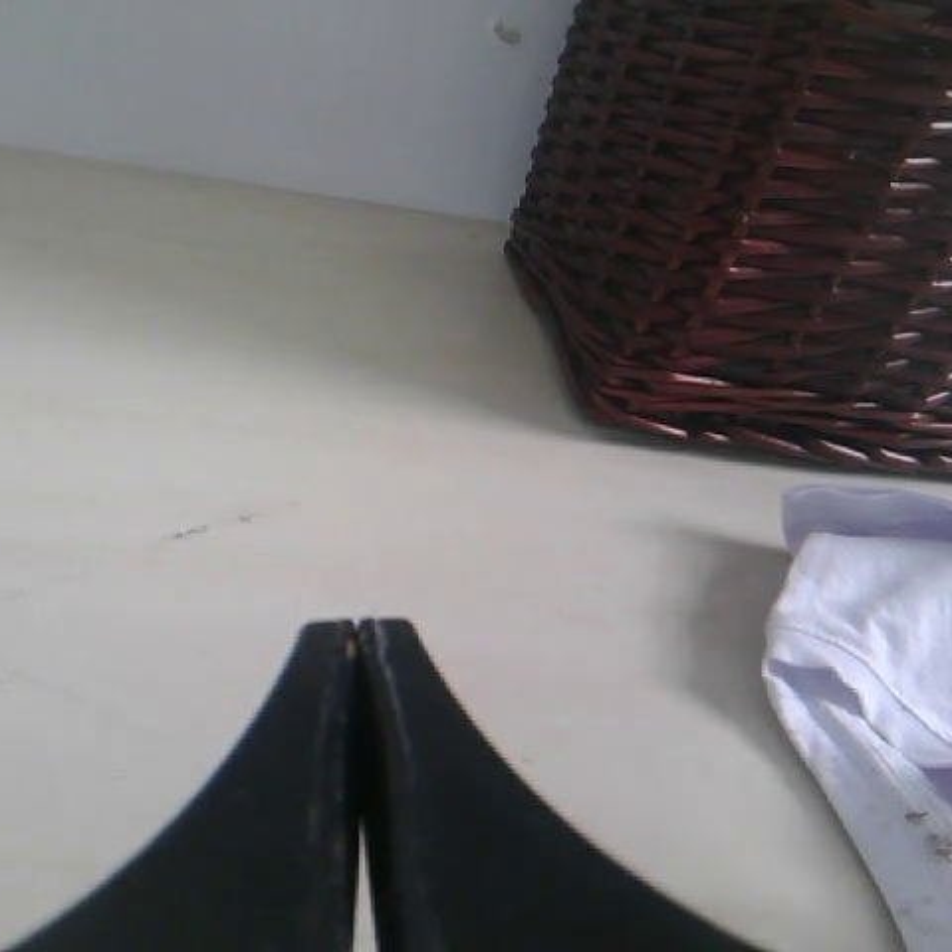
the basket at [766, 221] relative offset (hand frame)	right by 178 mm, up by 9 mm, forward by 324 mm
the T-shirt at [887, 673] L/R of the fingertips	right
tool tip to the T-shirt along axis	207 mm
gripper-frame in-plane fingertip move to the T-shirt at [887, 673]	right by 197 mm, down by 138 mm
